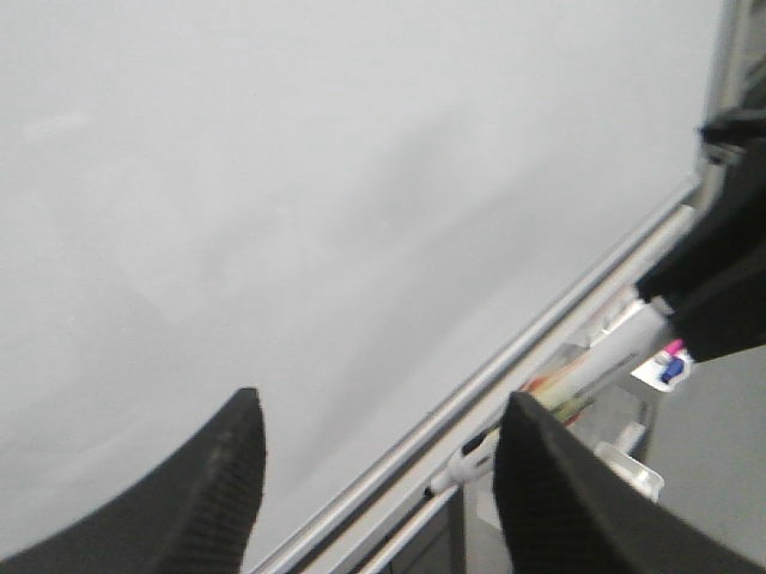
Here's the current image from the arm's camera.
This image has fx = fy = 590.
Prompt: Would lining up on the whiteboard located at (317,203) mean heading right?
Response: No

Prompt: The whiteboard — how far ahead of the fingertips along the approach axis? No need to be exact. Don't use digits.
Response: Sixteen centimetres

